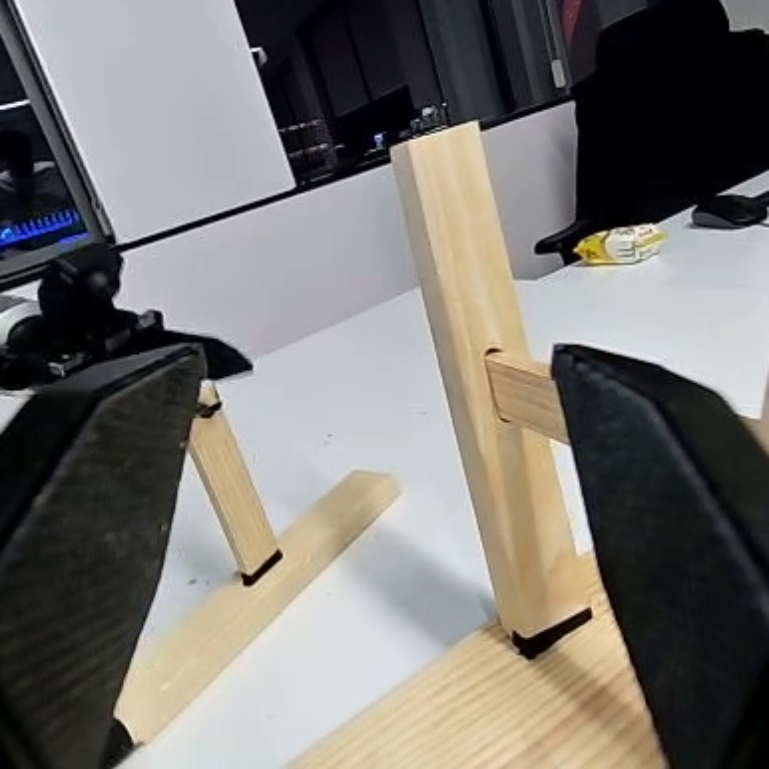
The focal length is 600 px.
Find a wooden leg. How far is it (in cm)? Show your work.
Location: (443, 180)
Opposite edges: (433, 137), (552, 637)
Size in the image = √((552 − 433)² + (637 − 137)²) = 514 px
True size ≈ 21.3 cm
Distance from the camera = focal length × true size / size in the image = 600 × 21.3 / 514 = 24.9 cm
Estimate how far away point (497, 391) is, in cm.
24.7
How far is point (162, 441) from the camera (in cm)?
8.7
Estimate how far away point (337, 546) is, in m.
0.388
